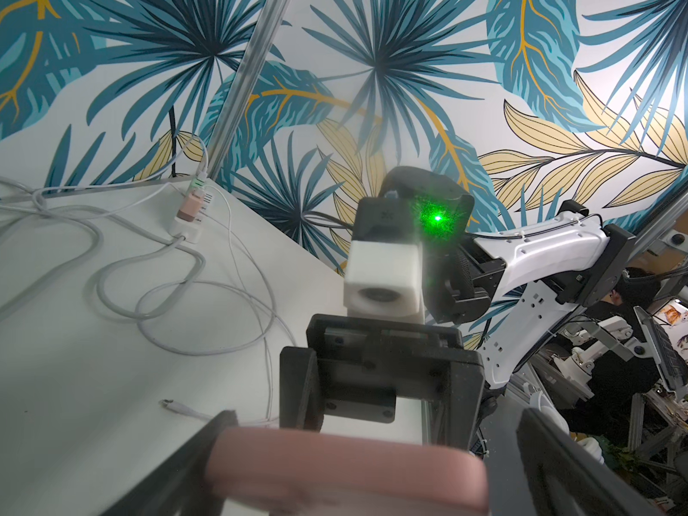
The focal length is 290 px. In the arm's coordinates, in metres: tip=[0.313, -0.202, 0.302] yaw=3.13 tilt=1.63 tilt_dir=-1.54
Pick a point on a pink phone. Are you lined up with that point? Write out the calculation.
Pink phone: at (345, 469)
Spot straight below the gripper: below the image
Error right in the image ≈ -0.014 m
Error up in the image ≈ -0.023 m (measured parallel to the ground, though from here the point appears above the landing spot)
Image right, in the arm's axes = (cos(yaw), sin(yaw)) = (cos(3.13), sin(3.13)) = (-1.000, 0.012)
Image up, in the arm's axes = (-sin(yaw), cos(yaw)) = (-0.012, -1.000)
Move = error right × image right + error up × image up = -0.014 × (-1.000, 0.012) + (-0.023) × (-0.012, -1.000) = (0.014, 0.023) m
New position = tip + move = (0.313, -0.202) + (0.014, 0.023) = (0.327, -0.179) m
Length of the move = √(0.014² + 0.023²) = 0.027 m
Lined up (within 0.02 m)? 0.027 ≥ 0.02, so no
